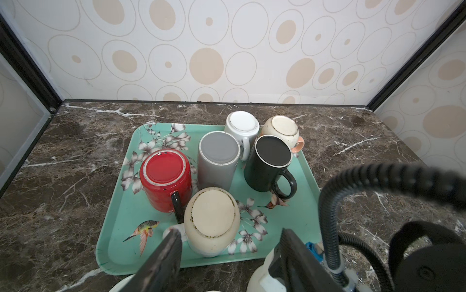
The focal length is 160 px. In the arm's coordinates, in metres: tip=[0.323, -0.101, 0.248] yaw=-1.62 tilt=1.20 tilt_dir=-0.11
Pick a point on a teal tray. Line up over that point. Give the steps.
Teal tray: at (120, 259)
Going straight down, the gripper lands at: (206, 280)
Gap right in the picture ≈ -0.143 m
Gap up in the picture ≈ 0.026 m
Picture right, in the arm's axes = (cos(yaw), sin(yaw)) = (cos(-1.62), sin(-1.62)) = (-0.049, -0.999)
Picture up, in the arm's axes = (-sin(yaw), cos(yaw)) = (0.999, -0.049)
Move = gap right × picture right + gap up × picture up = -0.143 × (-0.049, -0.999) + 0.026 × (0.999, -0.049) = (0.033, 0.142) m
Goal = tip + move = (0.323, -0.101) + (0.033, 0.142) = (0.356, 0.041) m
Length of the move = √(0.033² + 0.142²) = 0.146 m
Lined up to begin with (within 0.02 m)? 0.146 ≥ 0.02, so no
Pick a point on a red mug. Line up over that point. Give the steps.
Red mug: at (165, 169)
Going straight down, the gripper lands at: (206, 280)
Gap right in the picture ≈ -0.087 m
Gap up in the picture ≈ 0.135 m
Picture right, in the arm's axes = (cos(yaw), sin(yaw)) = (cos(-1.62), sin(-1.62)) = (-0.049, -0.999)
Picture up, in the arm's axes = (-sin(yaw), cos(yaw)) = (0.999, -0.049)
Move = gap right × picture right + gap up × picture up = -0.087 × (-0.049, -0.999) + 0.135 × (0.999, -0.049) = (0.139, 0.080) m
Goal = tip + move = (0.323, -0.101) + (0.139, 0.080) = (0.462, -0.021) m
Length of the move = √(0.139² + 0.080²) = 0.160 m
Lined up to begin with (within 0.02 m)? 0.160 ≥ 0.02, so no
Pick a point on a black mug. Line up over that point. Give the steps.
Black mug: at (269, 160)
Going straight down, the gripper lands at: (206, 280)
Gap right in the picture ≈ 0.101 m
Gap up in the picture ≈ 0.165 m
Picture right, in the arm's axes = (cos(yaw), sin(yaw)) = (cos(-1.62), sin(-1.62)) = (-0.049, -0.999)
Picture up, in the arm's axes = (-sin(yaw), cos(yaw)) = (0.999, -0.049)
Move = gap right × picture right + gap up × picture up = 0.101 × (-0.049, -0.999) + 0.165 × (0.999, -0.049) = (0.160, -0.109) m
Goal = tip + move = (0.323, -0.101) + (0.160, -0.109) = (0.483, -0.210) m
Length of the move = √(0.160² + (-0.109)²) = 0.194 m
Lined up to begin with (within 0.02 m)? 0.194 ≥ 0.02, so no
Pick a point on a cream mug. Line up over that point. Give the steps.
Cream mug: at (280, 127)
Going straight down, the gripper lands at: (206, 280)
Gap right in the picture ≈ 0.145 m
Gap up in the picture ≈ 0.261 m
Picture right, in the arm's axes = (cos(yaw), sin(yaw)) = (cos(-1.62), sin(-1.62)) = (-0.049, -0.999)
Picture up, in the arm's axes = (-sin(yaw), cos(yaw)) = (0.999, -0.049)
Move = gap right × picture right + gap up × picture up = 0.145 × (-0.049, -0.999) + 0.261 × (0.999, -0.049) = (0.254, -0.158) m
Goal = tip + move = (0.323, -0.101) + (0.254, -0.158) = (0.577, -0.259) m
Length of the move = √(0.254² + (-0.158)²) = 0.299 m
Lined up to begin with (within 0.02 m)? 0.299 ≥ 0.02, so no
